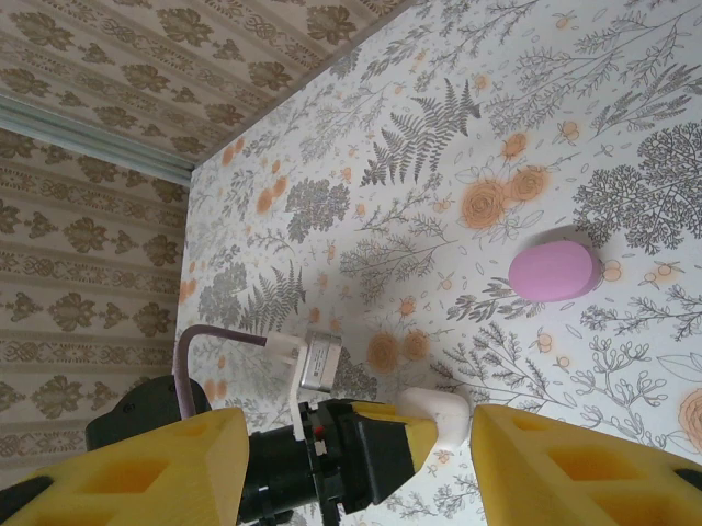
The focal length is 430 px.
how far away is point (407, 305) from the camera in this shot
approximately 41.8 cm
Compute the depth of point (309, 139) in camera coordinates.
approximately 59.1 cm
What's the distance from my viewpoint to point (30, 198)?
approximately 72.8 cm
